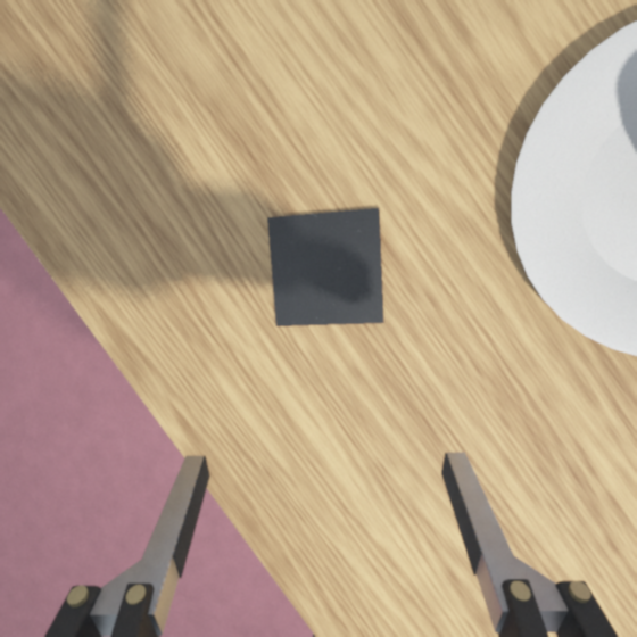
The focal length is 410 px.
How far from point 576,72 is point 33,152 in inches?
12.71

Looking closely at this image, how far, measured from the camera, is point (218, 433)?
28.0cm

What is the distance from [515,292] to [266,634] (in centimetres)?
162.3

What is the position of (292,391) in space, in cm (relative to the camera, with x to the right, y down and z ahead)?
(-1.7, 4.8, 26.5)

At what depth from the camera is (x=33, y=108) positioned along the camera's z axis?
267 millimetres

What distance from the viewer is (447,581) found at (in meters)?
0.27

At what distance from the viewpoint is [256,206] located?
250 millimetres

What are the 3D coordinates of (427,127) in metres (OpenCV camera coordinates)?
(0.060, -0.105, 0.225)

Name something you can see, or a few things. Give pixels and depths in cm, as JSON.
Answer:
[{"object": "tile", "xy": [327, 267], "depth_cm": 24.4}]

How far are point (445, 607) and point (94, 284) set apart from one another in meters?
0.32

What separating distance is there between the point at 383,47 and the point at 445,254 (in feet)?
0.39

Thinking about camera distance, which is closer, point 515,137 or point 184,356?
point 515,137

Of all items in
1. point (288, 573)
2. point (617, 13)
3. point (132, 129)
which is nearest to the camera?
point (617, 13)

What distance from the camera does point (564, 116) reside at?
7.91 inches

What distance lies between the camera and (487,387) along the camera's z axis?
241 mm

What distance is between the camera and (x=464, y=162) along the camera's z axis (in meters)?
0.22

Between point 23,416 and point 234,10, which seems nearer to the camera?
point 234,10

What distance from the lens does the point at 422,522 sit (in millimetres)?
263
